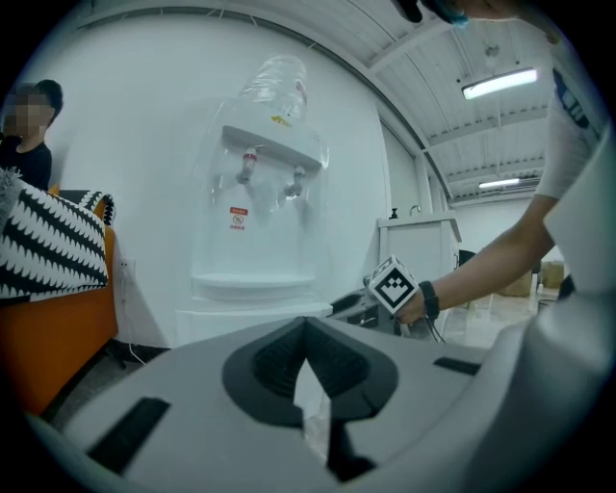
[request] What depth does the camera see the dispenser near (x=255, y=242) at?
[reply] 285 mm
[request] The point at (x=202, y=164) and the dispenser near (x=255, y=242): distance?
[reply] 179 mm
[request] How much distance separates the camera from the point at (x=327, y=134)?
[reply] 774 mm
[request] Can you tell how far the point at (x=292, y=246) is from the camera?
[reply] 330 mm
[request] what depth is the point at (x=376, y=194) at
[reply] 1004 mm
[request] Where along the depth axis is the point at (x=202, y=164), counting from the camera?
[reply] 205 mm
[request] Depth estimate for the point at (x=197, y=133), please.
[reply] 391 mm
